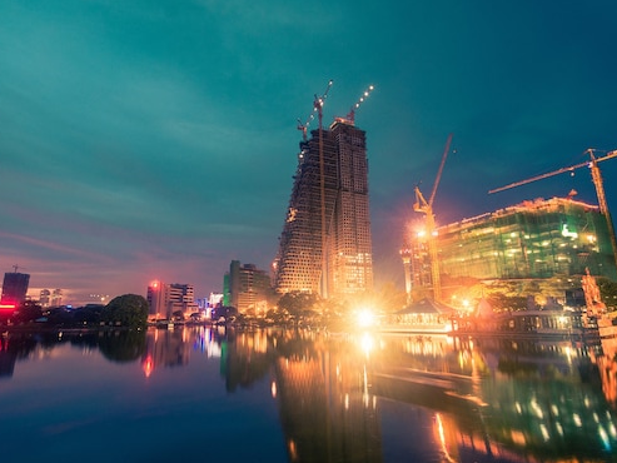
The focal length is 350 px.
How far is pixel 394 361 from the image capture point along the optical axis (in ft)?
109

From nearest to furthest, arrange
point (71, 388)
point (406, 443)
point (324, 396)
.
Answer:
point (406, 443) → point (324, 396) → point (71, 388)

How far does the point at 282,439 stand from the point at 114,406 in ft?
39.9

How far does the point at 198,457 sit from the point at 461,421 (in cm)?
1065

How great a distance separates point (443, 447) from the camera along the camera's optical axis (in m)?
12.3

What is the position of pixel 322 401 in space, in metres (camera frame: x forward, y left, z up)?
(18.84, -0.69, -9.19)

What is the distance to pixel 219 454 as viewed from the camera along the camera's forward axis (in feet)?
41.1

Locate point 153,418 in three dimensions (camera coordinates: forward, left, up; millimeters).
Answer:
(17387, 7913, -9564)

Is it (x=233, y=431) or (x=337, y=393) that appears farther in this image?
(x=337, y=393)

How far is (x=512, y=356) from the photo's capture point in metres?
34.6

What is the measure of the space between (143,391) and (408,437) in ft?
61.0

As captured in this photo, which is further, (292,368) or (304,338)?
(304,338)

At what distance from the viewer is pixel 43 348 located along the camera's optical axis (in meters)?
54.0

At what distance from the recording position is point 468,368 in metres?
28.0

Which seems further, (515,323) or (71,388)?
(515,323)

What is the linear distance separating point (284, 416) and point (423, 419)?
6393 mm

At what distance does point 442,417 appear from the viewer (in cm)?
1558

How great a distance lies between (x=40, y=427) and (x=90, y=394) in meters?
7.11

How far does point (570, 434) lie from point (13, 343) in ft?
269

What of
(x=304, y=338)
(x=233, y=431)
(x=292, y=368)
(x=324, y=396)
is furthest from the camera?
(x=304, y=338)

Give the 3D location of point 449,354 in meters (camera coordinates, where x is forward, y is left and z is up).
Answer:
(36.51, -14.35, -12.74)

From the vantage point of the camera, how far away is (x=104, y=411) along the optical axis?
62.0 ft

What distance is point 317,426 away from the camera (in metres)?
14.9
